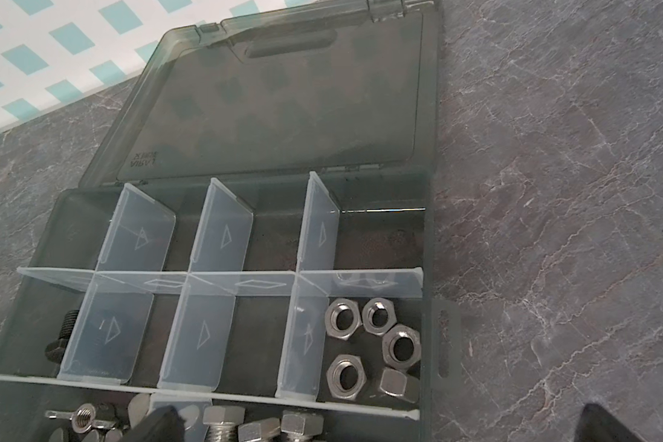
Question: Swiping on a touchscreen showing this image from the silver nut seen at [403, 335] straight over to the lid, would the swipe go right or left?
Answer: left

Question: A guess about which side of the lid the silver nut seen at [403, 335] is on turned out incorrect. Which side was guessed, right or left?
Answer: left

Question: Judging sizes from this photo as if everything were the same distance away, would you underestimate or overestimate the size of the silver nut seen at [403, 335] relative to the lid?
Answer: overestimate

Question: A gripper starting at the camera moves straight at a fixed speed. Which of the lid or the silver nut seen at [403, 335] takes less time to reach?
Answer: the silver nut

